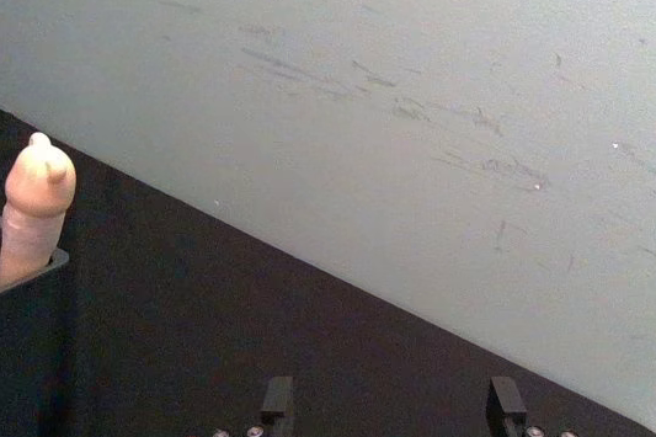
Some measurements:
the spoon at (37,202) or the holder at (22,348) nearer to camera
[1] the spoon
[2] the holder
1
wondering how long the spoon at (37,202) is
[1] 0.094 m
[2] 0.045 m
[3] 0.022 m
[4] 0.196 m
2
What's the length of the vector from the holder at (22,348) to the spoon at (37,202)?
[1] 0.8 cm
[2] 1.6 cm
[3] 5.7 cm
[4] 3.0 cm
3
